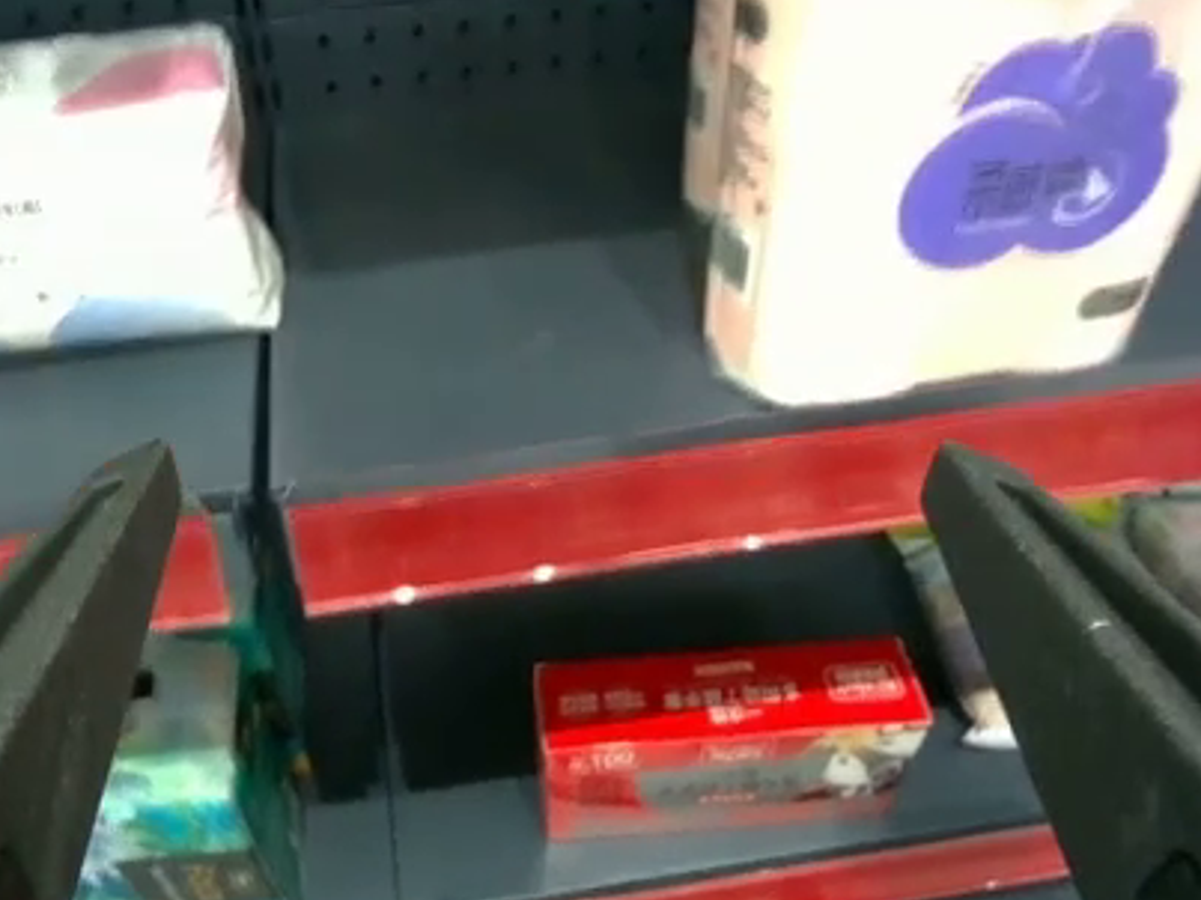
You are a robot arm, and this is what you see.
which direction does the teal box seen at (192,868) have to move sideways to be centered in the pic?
right
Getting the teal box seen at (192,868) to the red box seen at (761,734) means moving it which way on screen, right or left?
right
